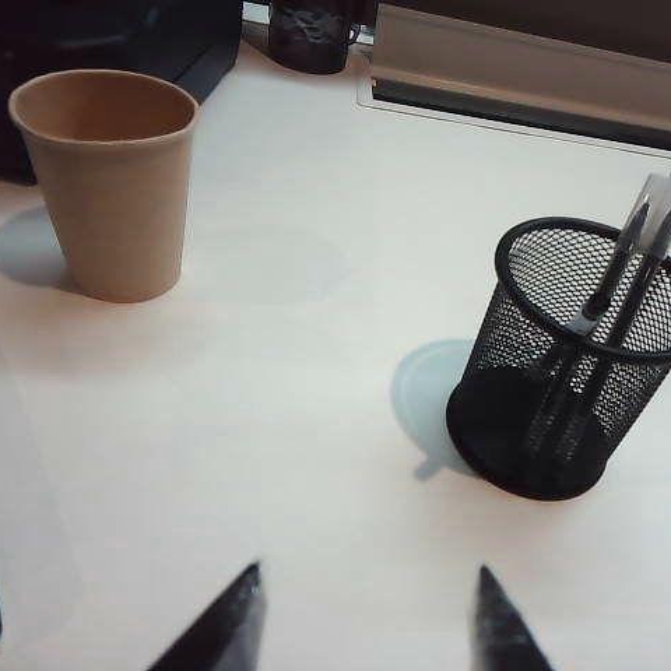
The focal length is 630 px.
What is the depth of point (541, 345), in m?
0.239
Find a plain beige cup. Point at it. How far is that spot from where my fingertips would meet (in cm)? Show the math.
Where the fingertips would meet: pixel (367, 591), depth ≈ 9.5 cm
Plain beige cup: pixel (112, 183), depth ≈ 27.3 cm
Forward = object depth - fingertip depth = 27.3 - 9.5 = 17.8 cm
Right of the fingertips ≈ -12.7 cm
Down from the fingertips ≈ -10.4 cm
Total distance = √(forward² + right² + down²) = √(17.8² + (-12.7)² + (-10.4)²) = 24.2 cm
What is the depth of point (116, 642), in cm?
21.0
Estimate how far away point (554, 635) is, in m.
0.245
